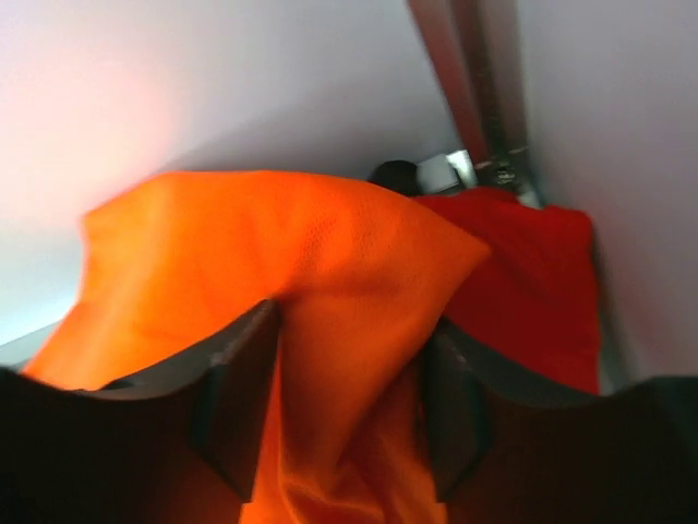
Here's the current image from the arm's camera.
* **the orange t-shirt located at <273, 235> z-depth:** 15 cm
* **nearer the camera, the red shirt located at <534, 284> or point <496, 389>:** point <496, 389>
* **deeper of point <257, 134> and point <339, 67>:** point <257, 134>
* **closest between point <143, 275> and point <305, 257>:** point <305, 257>
